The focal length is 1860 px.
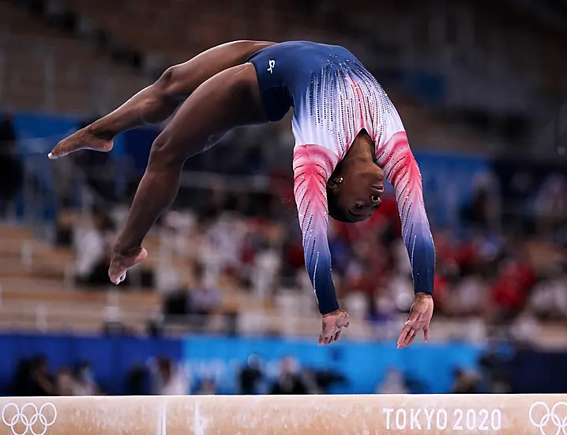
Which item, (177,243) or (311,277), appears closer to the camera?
(311,277)

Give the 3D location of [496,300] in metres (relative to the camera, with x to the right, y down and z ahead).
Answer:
(2.70, 1.06, 23.61)

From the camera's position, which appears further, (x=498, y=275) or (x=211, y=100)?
(x=498, y=275)

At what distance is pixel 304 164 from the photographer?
8.19m

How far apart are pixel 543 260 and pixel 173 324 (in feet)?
29.4

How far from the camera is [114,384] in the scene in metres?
18.1

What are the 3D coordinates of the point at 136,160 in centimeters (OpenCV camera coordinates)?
(-184, -71, 2327)

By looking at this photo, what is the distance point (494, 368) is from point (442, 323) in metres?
2.38

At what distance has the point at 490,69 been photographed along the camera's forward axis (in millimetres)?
32219

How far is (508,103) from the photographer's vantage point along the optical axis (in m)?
31.8

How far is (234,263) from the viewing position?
74.7ft

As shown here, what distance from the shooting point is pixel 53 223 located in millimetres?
21266

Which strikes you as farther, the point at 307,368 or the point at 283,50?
the point at 307,368

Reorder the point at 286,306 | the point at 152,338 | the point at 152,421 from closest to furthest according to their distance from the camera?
the point at 152,421, the point at 152,338, the point at 286,306

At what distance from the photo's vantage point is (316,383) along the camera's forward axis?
62.2 ft

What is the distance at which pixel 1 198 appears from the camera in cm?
2141

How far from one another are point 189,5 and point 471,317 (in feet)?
29.0

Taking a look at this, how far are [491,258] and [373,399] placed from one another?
17124 mm

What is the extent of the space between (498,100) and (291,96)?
23.2m

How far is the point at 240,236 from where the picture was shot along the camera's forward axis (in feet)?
74.3

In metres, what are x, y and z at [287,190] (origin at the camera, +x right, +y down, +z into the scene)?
(0.04, -0.34, 23.56)

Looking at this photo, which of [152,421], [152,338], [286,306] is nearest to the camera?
[152,421]

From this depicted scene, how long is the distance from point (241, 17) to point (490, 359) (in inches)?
448
